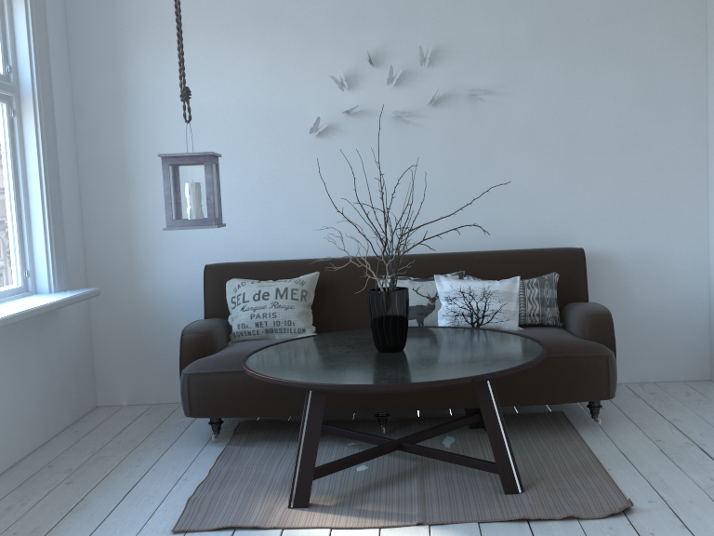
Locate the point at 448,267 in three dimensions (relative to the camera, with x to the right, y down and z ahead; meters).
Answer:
(0.51, 0.00, 4.57)

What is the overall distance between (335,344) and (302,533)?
3.51 ft

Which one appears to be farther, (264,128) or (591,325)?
(264,128)

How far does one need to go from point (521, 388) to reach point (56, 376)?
2439mm

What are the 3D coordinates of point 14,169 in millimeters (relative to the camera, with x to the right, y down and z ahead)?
(-1710, -490, 4201)

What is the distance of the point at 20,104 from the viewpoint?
167 inches

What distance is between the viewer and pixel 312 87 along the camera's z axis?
4.77m

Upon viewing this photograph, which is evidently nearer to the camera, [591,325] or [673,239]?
[591,325]

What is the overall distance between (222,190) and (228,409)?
1447 millimetres

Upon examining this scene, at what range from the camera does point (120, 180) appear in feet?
16.0

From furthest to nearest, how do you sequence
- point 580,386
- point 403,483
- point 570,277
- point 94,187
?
1. point 94,187
2. point 570,277
3. point 580,386
4. point 403,483

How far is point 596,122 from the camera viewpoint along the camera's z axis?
4700 millimetres

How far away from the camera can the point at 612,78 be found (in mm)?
4674

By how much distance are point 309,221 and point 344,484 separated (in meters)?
1.87

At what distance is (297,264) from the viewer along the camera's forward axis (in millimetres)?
4636

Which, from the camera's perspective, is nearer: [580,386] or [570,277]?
[580,386]

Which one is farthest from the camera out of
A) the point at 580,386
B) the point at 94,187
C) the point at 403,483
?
the point at 94,187

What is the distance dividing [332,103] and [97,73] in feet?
4.48

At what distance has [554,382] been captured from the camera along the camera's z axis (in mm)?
3850

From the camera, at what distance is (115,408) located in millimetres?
4905

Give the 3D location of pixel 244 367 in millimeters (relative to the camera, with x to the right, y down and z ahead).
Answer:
(-459, 404, 3379)

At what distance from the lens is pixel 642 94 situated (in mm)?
4672

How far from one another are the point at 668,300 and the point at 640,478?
1.80m
